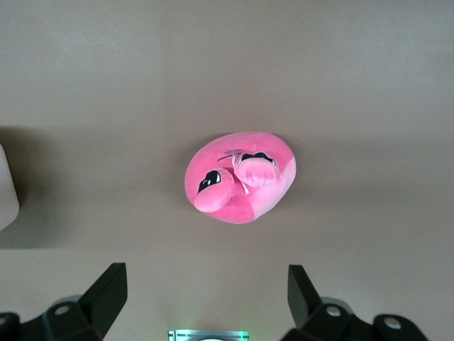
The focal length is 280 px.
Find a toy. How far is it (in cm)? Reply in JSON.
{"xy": [242, 173], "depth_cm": 33.8}
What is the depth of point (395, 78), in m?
0.472
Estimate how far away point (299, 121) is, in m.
0.498
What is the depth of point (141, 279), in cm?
61.1
